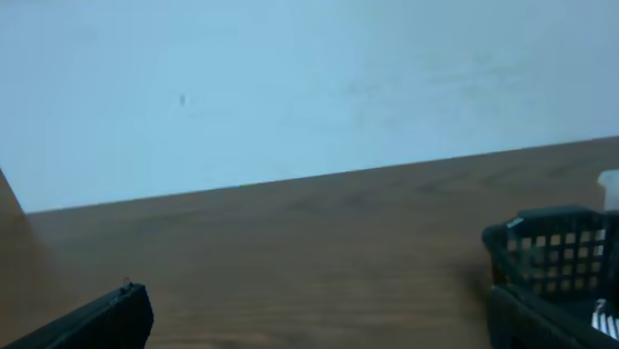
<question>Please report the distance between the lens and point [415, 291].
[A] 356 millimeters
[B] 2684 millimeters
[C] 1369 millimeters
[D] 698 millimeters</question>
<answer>A</answer>
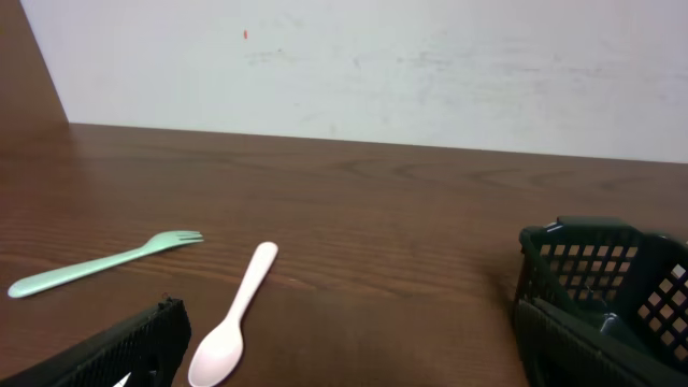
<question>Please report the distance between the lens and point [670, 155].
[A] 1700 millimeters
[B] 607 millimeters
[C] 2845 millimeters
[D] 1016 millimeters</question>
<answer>B</answer>
